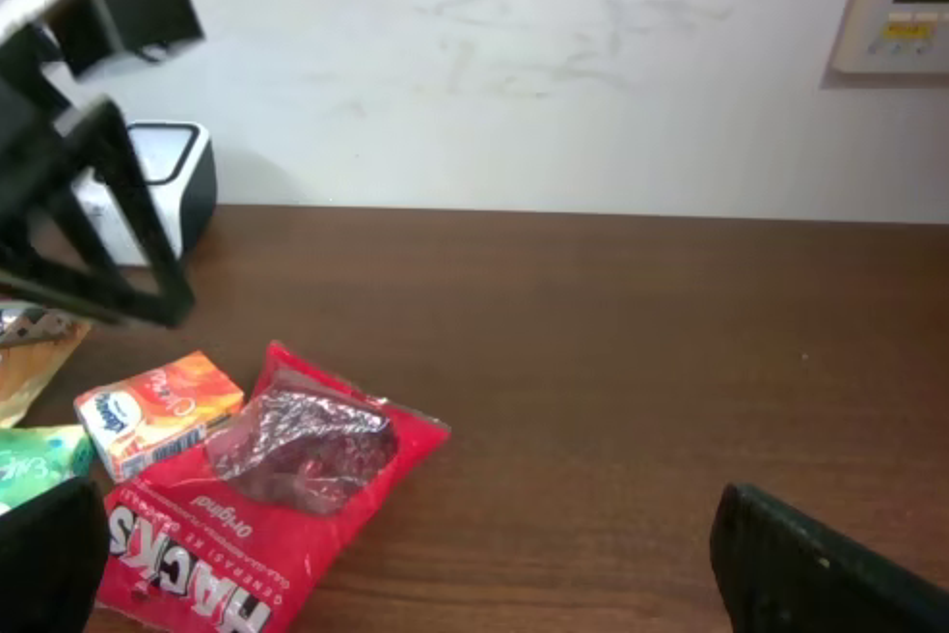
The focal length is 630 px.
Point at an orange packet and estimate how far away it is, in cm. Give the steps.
Position in the image: (149, 413)
Edges: (96, 441), (225, 376)
Span in pixels = √((225 - 96)² + (441 - 376)²) = 144 px
Actual span ≈ 7.3 cm
Distance = focal length × actual span / span in pixels = 630 × 7.3 / 144 = 31.9 cm
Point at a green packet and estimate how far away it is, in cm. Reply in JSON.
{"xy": [20, 460], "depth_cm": 29.0}
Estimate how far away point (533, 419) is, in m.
0.363
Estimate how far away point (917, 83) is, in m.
0.548
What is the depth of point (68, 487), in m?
0.087
